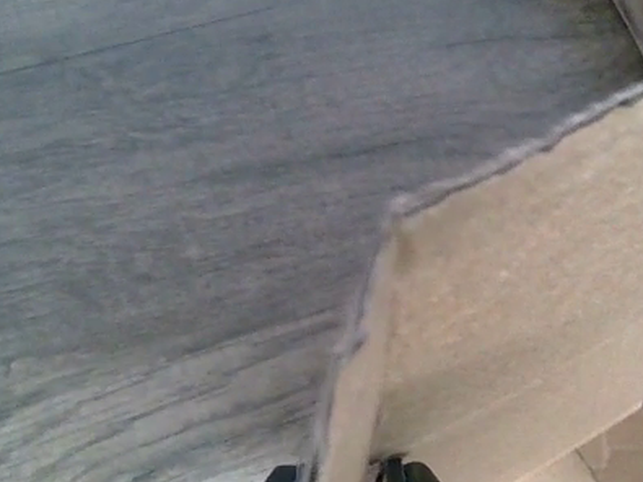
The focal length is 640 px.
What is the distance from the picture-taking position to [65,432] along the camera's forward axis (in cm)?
23.1

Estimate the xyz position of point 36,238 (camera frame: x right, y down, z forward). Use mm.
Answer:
(-111, -1, 252)

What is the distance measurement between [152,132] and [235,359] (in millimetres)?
101

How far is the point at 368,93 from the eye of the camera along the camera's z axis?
28.7 centimetres

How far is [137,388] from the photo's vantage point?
238 mm

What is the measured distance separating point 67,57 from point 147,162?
0.194 ft

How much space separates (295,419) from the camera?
239 millimetres

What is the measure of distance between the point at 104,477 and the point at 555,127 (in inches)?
9.42

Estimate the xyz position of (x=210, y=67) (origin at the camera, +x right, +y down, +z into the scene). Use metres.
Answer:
(-0.048, -0.075, 0.283)

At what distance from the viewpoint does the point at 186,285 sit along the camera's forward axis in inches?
9.92

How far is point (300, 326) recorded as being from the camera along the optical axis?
0.825 ft

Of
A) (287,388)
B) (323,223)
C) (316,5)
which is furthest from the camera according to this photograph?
(316,5)

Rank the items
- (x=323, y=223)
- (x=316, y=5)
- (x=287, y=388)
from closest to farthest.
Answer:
(x=287, y=388) → (x=323, y=223) → (x=316, y=5)

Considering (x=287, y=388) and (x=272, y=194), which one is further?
(x=272, y=194)

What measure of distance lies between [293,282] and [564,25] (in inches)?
7.31

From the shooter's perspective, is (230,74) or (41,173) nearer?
(41,173)

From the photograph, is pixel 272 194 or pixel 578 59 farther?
pixel 578 59

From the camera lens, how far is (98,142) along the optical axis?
267 millimetres

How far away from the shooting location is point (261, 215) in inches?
10.41

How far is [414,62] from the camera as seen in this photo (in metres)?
0.295

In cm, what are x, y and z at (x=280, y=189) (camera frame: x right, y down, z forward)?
(-1.7, -2.1, 26.9)

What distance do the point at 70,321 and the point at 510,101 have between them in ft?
0.693

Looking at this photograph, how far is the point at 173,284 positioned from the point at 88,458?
0.231ft
